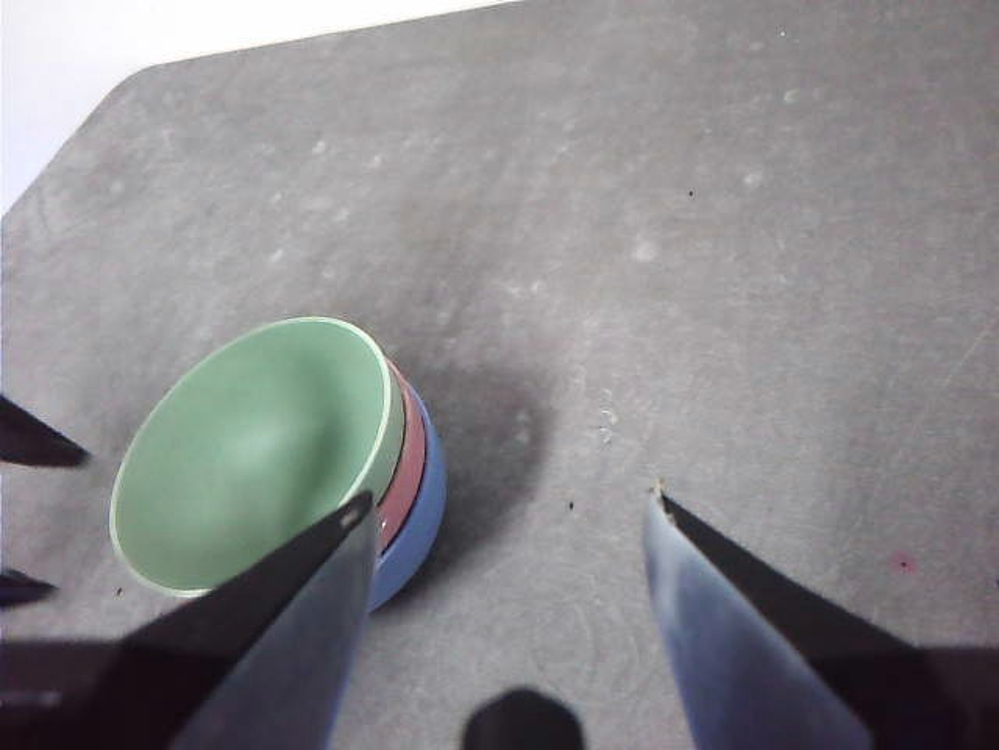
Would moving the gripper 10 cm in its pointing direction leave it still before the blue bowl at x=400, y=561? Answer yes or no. Yes.
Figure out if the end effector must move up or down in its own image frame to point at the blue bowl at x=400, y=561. Down.
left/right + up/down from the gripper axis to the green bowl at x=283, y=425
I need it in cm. Left by 13.8 cm / down by 11.1 cm.
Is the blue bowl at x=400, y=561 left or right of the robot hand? Left.
